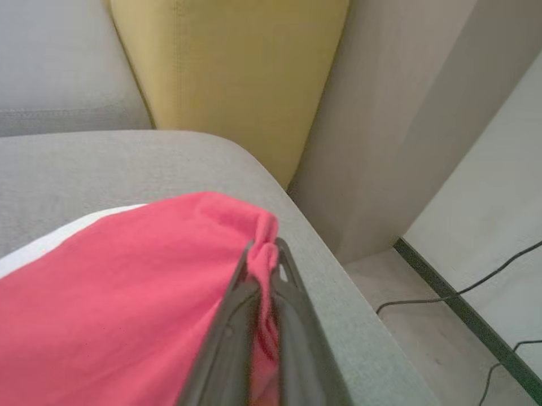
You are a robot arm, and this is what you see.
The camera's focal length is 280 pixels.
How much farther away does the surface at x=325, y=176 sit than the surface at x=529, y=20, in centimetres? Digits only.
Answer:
20.8
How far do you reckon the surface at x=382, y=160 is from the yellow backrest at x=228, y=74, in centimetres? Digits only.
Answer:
28.3
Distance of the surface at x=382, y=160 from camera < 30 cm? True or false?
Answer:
False.
